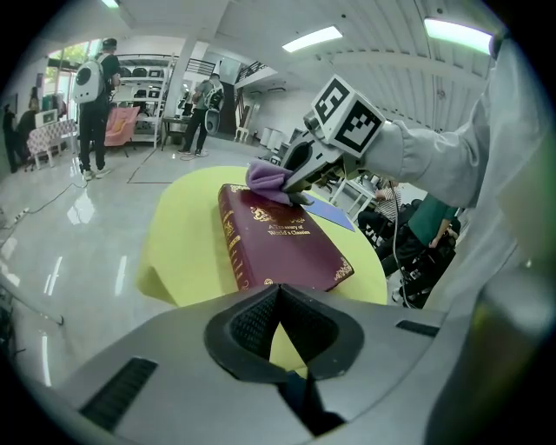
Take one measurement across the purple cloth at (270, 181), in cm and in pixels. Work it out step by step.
True span ≈ 6.1 cm
Endpoints: (266, 197), (276, 165)
Span in pixels = sqrt((276 - 266)^2 + (197 - 165)^2) = 34 px
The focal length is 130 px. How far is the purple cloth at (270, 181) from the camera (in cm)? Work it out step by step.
Distance from the camera = focal length * true span / span in pixels = 130 * 6.1 / 34 = 23.3 cm
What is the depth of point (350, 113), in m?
0.107
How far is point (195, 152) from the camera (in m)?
2.505
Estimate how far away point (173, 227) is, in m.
0.168
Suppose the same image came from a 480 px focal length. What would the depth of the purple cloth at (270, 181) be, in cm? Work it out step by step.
Distance from the camera = focal length * true span / span in pixels = 480 * 6.1 / 34 = 86.1 cm
